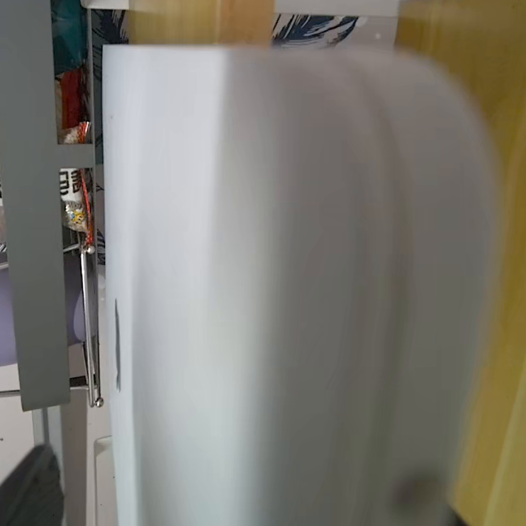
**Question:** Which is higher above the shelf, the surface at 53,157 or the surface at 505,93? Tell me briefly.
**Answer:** The surface at 53,157 is higher.

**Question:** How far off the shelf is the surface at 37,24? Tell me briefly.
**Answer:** Its height is 217 millimetres.

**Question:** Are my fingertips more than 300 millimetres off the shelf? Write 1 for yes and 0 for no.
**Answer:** 0

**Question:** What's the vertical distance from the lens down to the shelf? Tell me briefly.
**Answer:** It's 198 millimetres up.

